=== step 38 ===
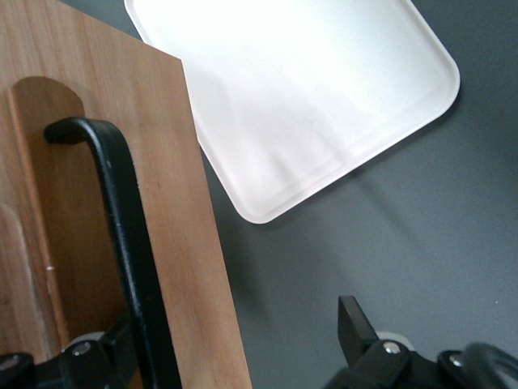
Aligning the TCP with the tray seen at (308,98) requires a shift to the right.
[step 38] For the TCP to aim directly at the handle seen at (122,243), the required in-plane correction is four centimetres to the left and four centimetres up.
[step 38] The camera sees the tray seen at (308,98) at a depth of thirty-four centimetres.
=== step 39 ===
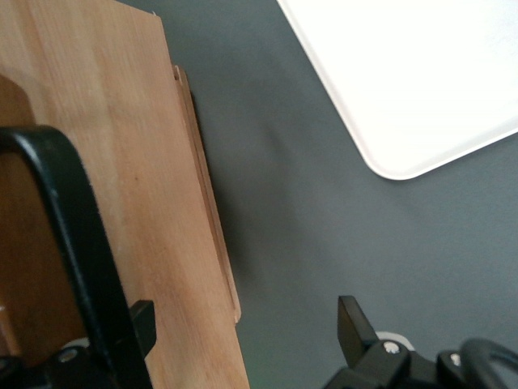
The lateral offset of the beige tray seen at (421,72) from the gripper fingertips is fifteen centimetres to the right.
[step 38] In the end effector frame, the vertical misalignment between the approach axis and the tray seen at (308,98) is thirteen centimetres up.
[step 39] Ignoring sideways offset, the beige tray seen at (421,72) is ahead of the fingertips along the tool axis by fourteen centimetres.
